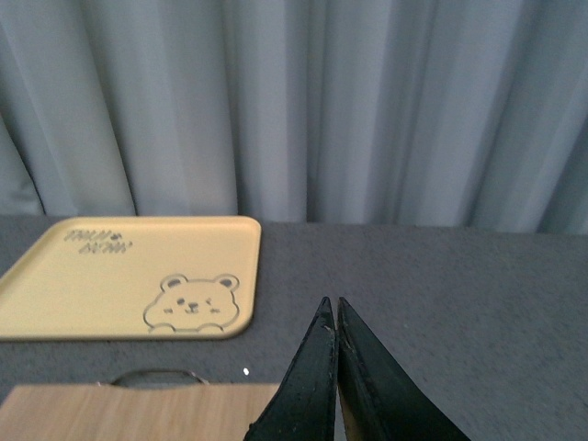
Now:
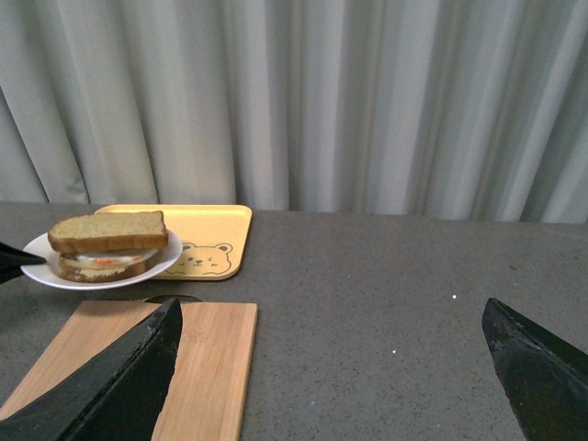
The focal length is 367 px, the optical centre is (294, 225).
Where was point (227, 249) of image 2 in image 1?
[231, 284]
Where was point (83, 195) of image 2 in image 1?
[34, 203]
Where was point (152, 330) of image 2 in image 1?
on the gripper
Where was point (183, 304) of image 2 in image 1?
[171, 390]
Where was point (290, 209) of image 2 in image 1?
[309, 219]
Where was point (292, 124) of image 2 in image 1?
[314, 110]
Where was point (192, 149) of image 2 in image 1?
[180, 144]
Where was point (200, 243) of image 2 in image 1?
[194, 276]
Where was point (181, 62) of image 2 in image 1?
[161, 21]
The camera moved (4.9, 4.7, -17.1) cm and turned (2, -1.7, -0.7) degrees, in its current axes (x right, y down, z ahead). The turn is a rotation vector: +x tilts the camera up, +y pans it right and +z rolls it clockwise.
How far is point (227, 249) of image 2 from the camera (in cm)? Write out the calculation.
Same point in image 1: (231, 284)
Lens distortion: small
With the camera's turn undone = (231, 284) rotated by (-2, 1.7, 0.7) degrees = (241, 296)
Shift in y = 296 - 249 = 47 px
Pixels from centre = 296 - 225 = 71 px
Depth = (focal length · move down - pixels from centre · move ahead) / shift = (367 · 4.7 - 71 · (-17.1)) / 47 = (1724.9 - (-1214.1)) / 47 = 2939 / 47 = 62.5 cm
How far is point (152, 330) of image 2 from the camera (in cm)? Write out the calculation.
Same point in image 1: it moves with the camera, so can't triangulate
Depth by eye ≈ 8.3 cm
